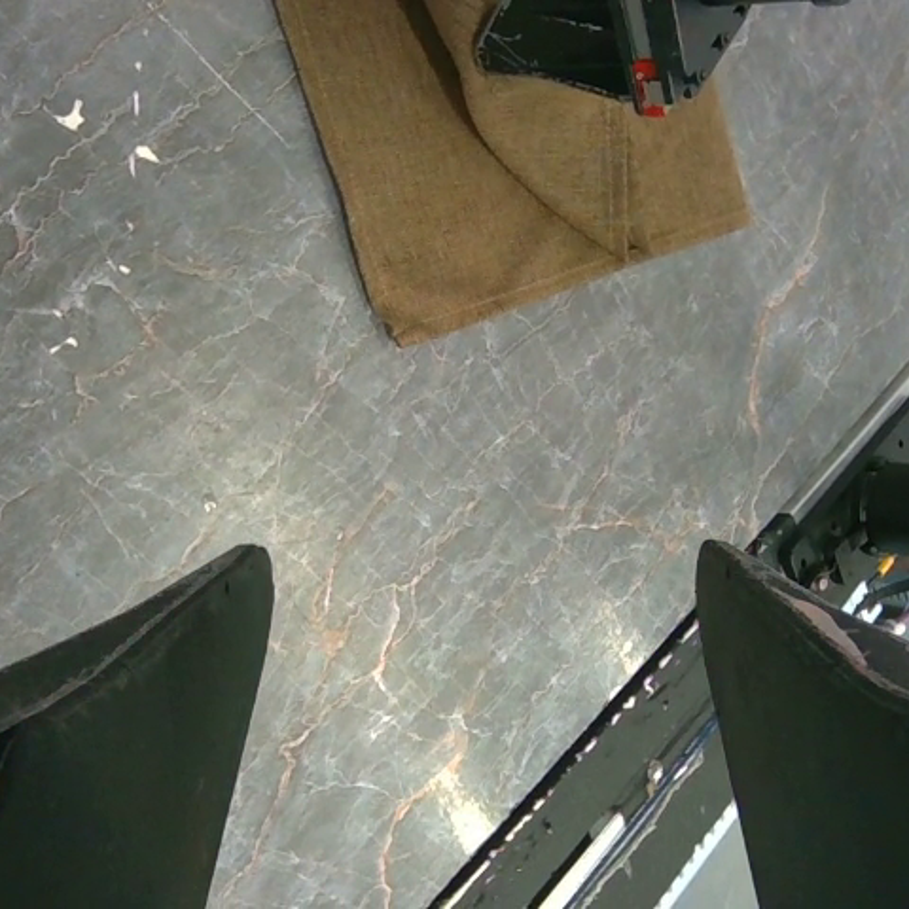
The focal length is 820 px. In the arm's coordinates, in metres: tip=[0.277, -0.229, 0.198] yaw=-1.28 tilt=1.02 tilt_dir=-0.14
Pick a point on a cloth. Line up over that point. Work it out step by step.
Cloth: pixel (519, 188)
Where the gripper would land: (195, 510)
Error right in the picture ~ 0.149 m
Error up in the picture ~ 0.148 m
Picture right, in the arm's axes = (cos(yaw), sin(yaw)) = (cos(-1.28), sin(-1.28)) = (0.287, -0.958)
Picture up, in the arm's axes = (-sin(yaw), cos(yaw)) = (0.958, 0.287)
Move = error right * picture right + error up * picture up = 0.149 * (0.287, -0.958) + 0.148 * (0.958, 0.287) = (0.185, -0.100) m
Goal = tip + move = (0.277, -0.229) + (0.185, -0.100) = (0.462, -0.329) m
Length of the move = sqrt(0.185**2 + (-0.100)**2) = 0.210 m
Lined up before moving (within 0.02 m)? 0.210 >= 0.02, so no
